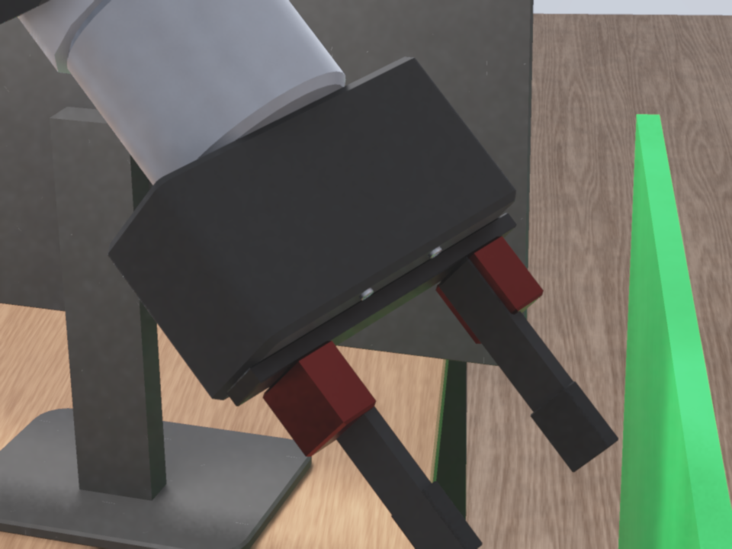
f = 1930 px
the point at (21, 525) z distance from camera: 1.3 m.
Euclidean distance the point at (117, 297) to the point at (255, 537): 0.2 m.
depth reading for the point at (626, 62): 4.8 m.
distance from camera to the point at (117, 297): 1.3 m.
